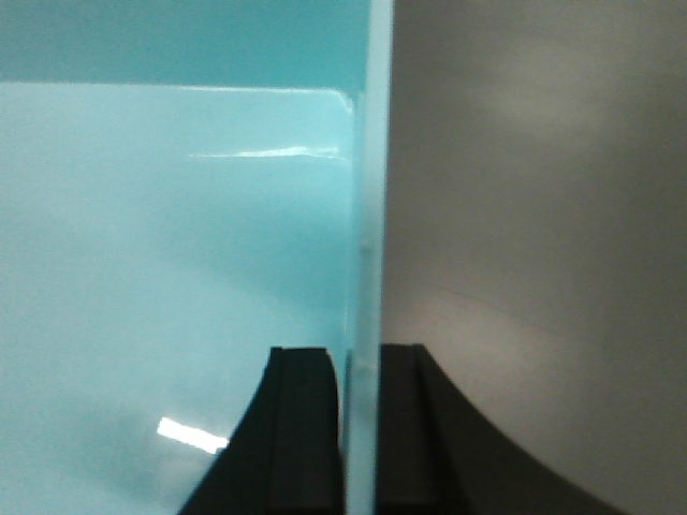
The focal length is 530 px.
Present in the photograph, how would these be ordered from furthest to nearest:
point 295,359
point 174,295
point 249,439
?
point 174,295 → point 295,359 → point 249,439

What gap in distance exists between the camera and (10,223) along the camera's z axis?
0.190 metres

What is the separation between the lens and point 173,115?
0.631 ft

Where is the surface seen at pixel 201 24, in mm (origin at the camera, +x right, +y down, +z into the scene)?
(-51, -77, 191)

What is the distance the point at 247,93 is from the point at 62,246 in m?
0.085

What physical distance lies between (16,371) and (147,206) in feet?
0.264

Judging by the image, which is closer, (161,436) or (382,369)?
(382,369)

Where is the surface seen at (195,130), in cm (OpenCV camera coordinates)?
(-5.3, -3.9, 18.9)

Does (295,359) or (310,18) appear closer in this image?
(295,359)

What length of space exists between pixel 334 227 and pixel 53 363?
0.368 feet

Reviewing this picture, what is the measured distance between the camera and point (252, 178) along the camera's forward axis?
186 millimetres

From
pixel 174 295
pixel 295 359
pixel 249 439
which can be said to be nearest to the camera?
pixel 249 439

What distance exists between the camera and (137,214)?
0.183m

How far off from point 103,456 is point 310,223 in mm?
111

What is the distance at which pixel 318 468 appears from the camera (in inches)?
3.04

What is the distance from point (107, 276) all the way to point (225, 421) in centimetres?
6.8

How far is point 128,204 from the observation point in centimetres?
18.4

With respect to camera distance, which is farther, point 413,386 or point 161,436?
point 161,436

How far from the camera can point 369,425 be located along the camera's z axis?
8.9cm

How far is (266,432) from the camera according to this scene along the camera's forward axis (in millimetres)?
85

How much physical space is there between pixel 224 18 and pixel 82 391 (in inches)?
5.51

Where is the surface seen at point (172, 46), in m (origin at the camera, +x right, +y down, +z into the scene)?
(-0.063, -0.071, 0.197)

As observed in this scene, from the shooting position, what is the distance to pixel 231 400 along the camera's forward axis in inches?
7.79
